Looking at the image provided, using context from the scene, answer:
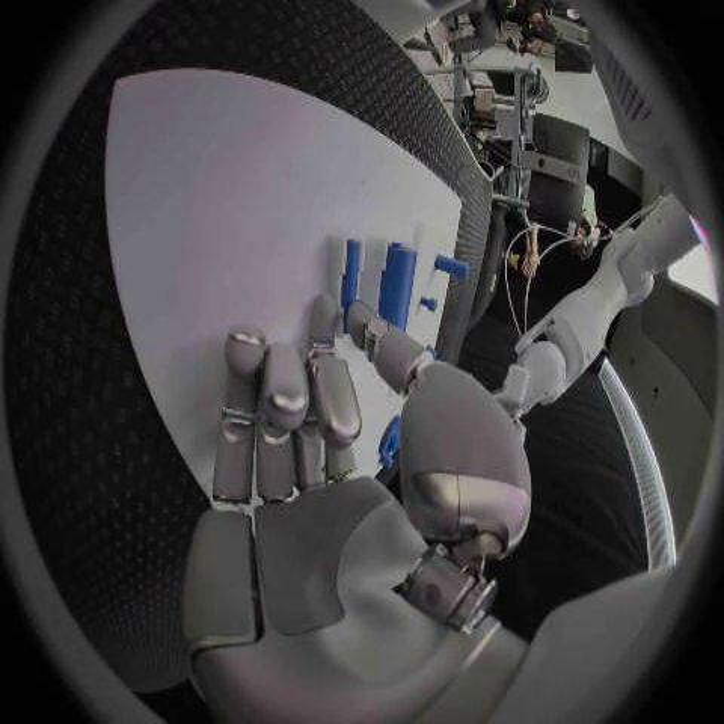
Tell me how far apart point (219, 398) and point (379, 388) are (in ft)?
0.570

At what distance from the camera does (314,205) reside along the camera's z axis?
10.0cm

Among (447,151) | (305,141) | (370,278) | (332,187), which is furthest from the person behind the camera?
(447,151)

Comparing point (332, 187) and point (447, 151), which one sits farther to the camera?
point (447, 151)

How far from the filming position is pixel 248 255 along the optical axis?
83 mm

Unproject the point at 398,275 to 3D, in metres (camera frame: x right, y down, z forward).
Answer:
(0.030, -0.049, 0.138)

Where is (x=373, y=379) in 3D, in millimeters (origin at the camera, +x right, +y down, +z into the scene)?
(18, 16, 215)

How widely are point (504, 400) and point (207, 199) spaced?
380mm

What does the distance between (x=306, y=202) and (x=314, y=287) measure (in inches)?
1.60

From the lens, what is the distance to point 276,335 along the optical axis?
4.34 inches

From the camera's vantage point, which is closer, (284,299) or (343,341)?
(284,299)

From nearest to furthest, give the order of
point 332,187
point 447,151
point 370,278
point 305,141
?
1. point 305,141
2. point 332,187
3. point 370,278
4. point 447,151

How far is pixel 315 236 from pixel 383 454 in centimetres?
28.3

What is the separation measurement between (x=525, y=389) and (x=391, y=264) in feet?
0.943

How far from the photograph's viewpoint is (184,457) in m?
0.082

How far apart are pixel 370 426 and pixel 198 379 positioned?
8.00 inches

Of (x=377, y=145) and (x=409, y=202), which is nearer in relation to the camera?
(x=377, y=145)

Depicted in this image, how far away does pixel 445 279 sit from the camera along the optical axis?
0.304 metres

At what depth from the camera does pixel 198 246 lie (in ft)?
0.211

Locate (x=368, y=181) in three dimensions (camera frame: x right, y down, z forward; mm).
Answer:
(8, -100, 121)

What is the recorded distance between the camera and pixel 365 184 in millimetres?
120

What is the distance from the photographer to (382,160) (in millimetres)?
122

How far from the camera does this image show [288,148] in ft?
0.251
